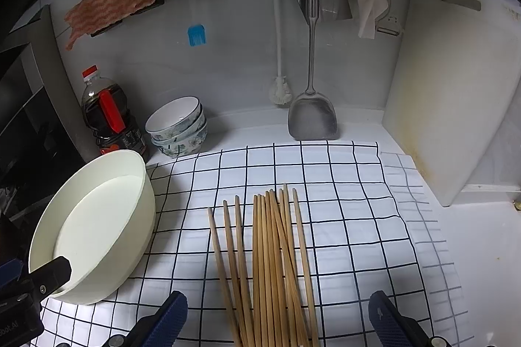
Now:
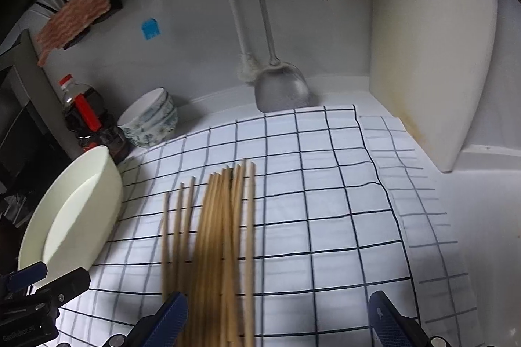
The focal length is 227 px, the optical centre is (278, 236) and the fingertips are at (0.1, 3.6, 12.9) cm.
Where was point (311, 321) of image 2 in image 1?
[358, 325]
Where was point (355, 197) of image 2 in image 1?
[383, 228]
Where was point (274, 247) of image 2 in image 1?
[324, 267]
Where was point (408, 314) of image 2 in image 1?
[409, 315]
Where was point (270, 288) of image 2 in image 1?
[326, 300]
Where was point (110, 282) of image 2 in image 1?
[154, 297]
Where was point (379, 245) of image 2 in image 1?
[401, 266]
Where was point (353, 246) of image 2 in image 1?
[383, 267]
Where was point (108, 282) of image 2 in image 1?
[152, 297]
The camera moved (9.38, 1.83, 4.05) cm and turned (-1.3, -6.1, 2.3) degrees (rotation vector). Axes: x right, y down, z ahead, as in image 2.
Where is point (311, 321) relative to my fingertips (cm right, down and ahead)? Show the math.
In image 1: (358, 325)
Lens distortion: too large to triangulate
Depth ≈ 18.5 cm
Right of the camera ≈ 2.9 cm
Down from the camera ≈ 7.4 cm
Offset = (right, down, depth) − fingertips = (2.9, 7.4, 18.5) − (0.1, 3.6, 12.9) = (2.8, 3.8, 5.6) cm
Between the fingers? no
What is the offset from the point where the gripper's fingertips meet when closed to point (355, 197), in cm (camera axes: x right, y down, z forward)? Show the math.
In image 1: (383, 228)
Lens distortion: too large to triangulate
Depth ≈ 24.0 cm
Right of the camera ≈ 8.7 cm
Down from the camera ≈ -4.3 cm
Offset = (right, down, depth) − fingertips = (8.7, -4.3, 24.0) − (0.1, 3.6, 12.9) = (8.6, -7.9, 11.1) cm
Between the fingers? no
